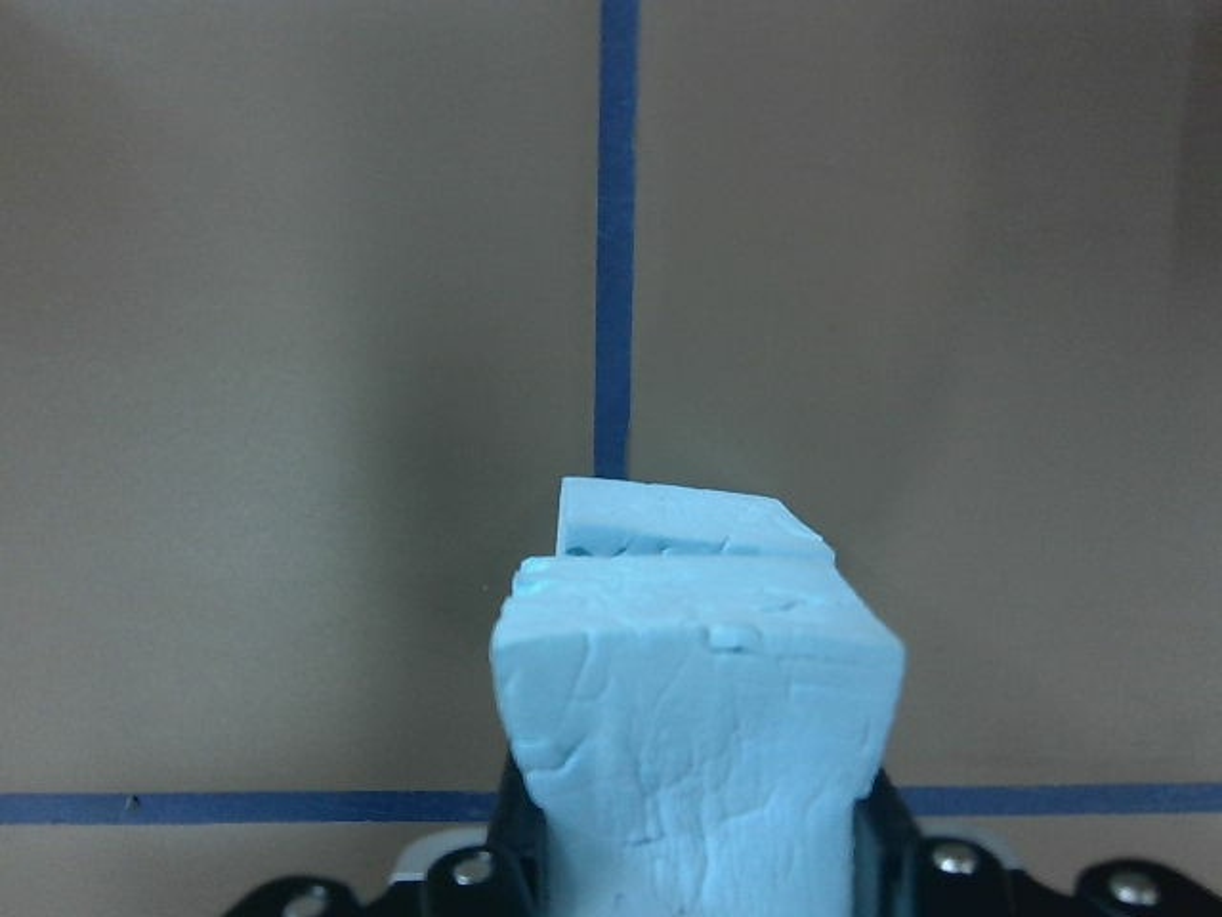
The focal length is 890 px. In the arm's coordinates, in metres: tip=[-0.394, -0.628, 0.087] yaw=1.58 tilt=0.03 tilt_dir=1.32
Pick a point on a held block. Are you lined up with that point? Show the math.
Held block: pixel (697, 734)
Going straight down, the gripper lands at: (684, 779)
Offset right in the image ≈ 0.001 m
Offset up in the image ≈ 0.015 m
Image right, in the arm's axes = (cos(yaw), sin(yaw)) = (cos(1.58), sin(1.58)) = (-0.009, 1.000)
Image up, in the arm's axes = (-sin(yaw), cos(yaw)) = (-1.000, -0.009)
Move = offset right × image right + offset up × image up = 0.001 × (-0.009, 1.000) + 0.015 × (-1.000, -0.009) = (-0.015, 0.001) m
Target = tip + move = (-0.394, -0.628) + (-0.015, 0.001) = (-0.409, -0.627) m
Distance to move = √((-0.015)² + 0.001²) = 0.015 m
Lined up (within 0.02 m)? 0.015 < 0.02, so yes
